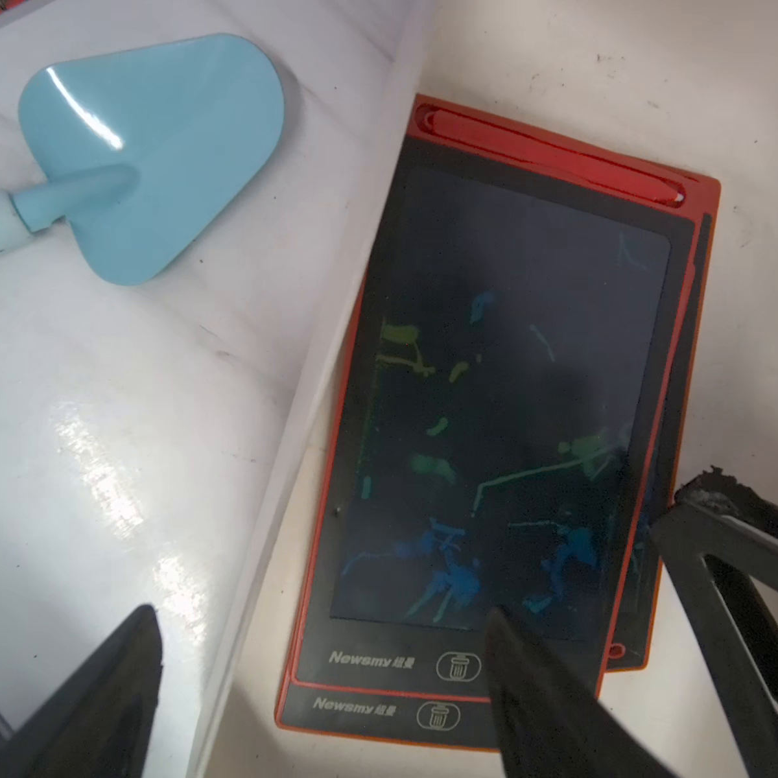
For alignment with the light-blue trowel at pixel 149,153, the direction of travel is left.
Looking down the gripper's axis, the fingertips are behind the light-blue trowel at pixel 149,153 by 0.112 m.
